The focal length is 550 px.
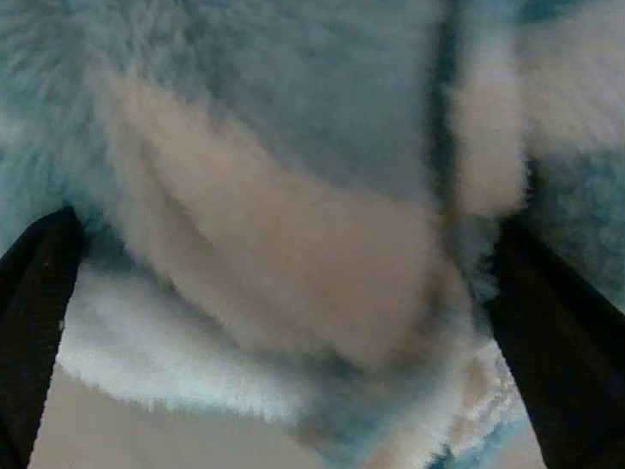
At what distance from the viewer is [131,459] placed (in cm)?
14.9

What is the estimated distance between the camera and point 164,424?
15.3 cm

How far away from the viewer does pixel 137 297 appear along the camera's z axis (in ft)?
0.367

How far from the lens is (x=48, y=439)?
142 millimetres

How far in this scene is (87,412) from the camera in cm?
14.6
